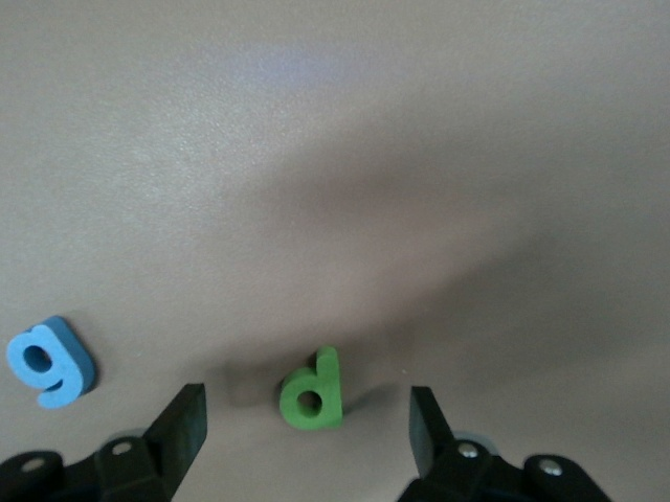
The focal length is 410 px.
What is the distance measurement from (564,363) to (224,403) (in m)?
0.139

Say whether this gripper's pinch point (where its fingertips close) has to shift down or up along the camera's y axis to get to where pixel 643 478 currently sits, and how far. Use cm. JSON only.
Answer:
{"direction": "down", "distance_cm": 3.6}

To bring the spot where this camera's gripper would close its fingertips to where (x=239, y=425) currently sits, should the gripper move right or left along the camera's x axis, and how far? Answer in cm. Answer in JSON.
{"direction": "left", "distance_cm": 3.0}

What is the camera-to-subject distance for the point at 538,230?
15.0cm

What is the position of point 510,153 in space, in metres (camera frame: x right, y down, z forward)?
(0.062, -0.036, 0.144)

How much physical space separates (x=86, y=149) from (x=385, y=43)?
11.4 centimetres

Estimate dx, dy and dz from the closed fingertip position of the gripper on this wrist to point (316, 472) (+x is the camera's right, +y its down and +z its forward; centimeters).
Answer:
(0.2, 3.5, 0.9)

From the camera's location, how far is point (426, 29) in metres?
0.137

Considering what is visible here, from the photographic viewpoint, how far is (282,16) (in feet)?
0.449

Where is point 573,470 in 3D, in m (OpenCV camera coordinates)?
(0.057, 0.053, 0.098)

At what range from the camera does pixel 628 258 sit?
0.152 m

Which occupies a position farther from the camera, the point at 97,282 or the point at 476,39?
the point at 97,282

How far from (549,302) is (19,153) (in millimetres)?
207

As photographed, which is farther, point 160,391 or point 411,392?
point 160,391

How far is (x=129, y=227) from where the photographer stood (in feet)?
0.500

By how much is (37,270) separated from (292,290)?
10.0 cm

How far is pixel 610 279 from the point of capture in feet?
0.503

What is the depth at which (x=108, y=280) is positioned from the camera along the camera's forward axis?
0.515 feet

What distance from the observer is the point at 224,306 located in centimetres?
15.8

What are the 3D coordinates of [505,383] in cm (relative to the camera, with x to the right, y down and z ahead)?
(6.8, 5.3, 16.3)

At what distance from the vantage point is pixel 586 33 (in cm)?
13.6

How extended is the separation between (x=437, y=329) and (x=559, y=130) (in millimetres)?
85

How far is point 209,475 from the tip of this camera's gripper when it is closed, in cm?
5.9
